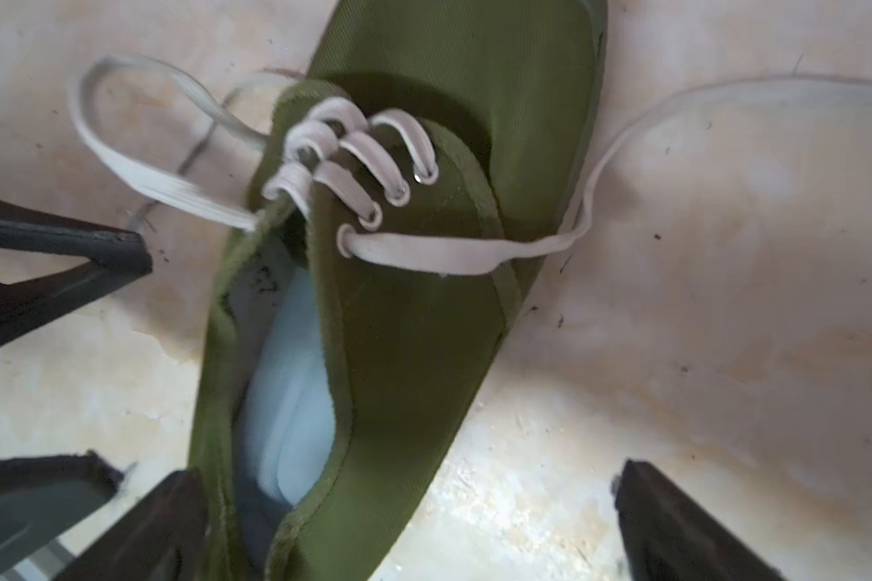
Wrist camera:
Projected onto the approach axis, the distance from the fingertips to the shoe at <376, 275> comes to 5.2 centimetres.
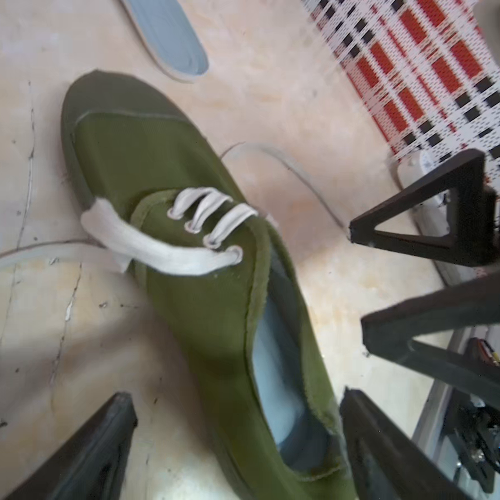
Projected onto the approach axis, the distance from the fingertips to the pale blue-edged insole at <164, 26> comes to 27.3 centimetres.
